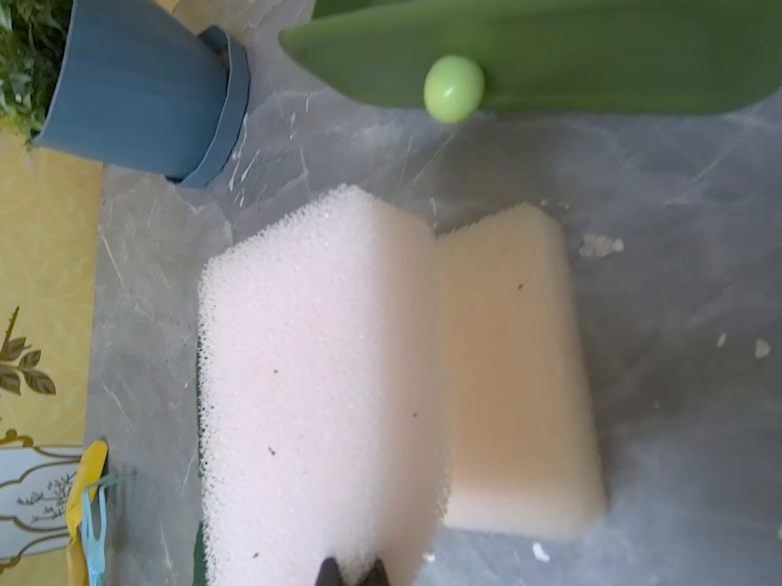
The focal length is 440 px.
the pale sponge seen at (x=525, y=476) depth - 0.155 m
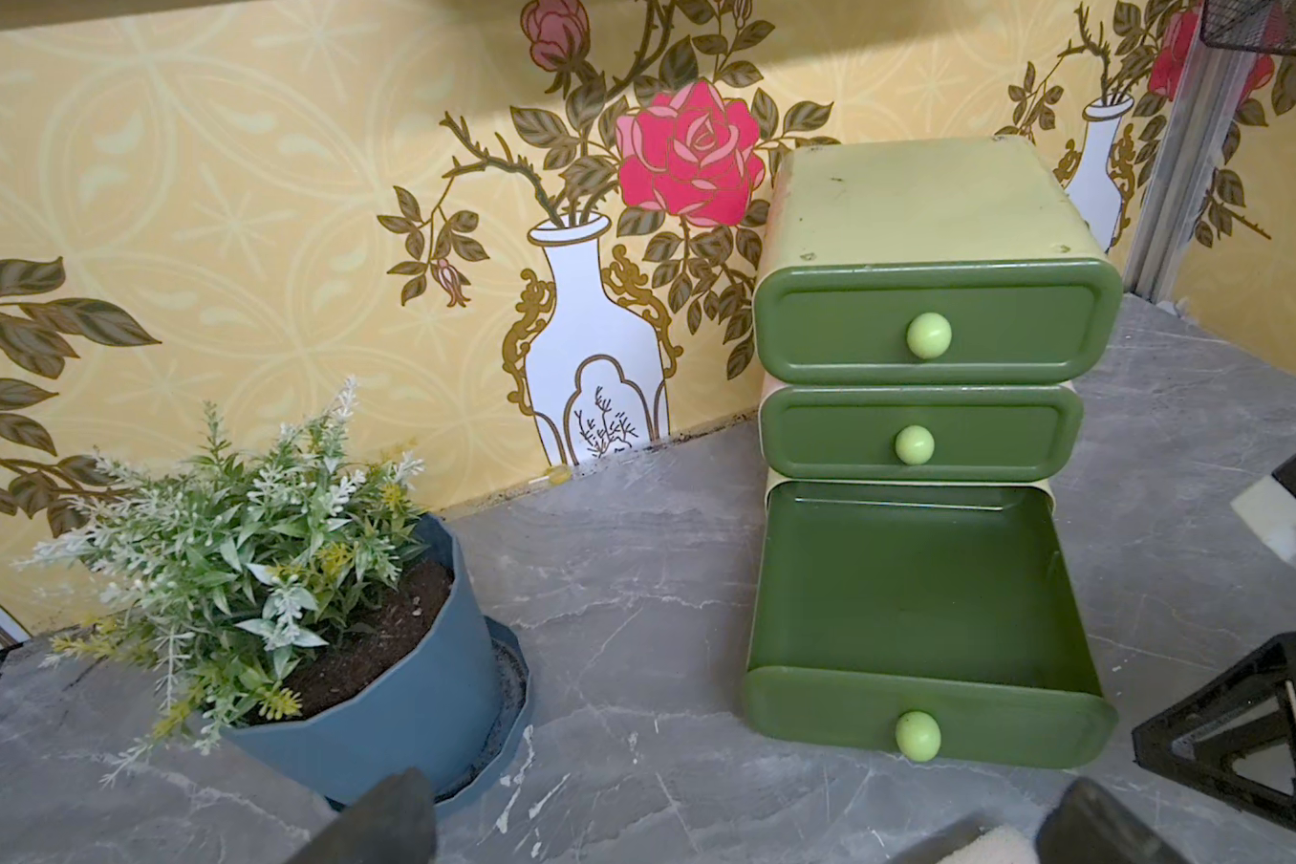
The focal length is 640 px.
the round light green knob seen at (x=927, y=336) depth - 0.352 m
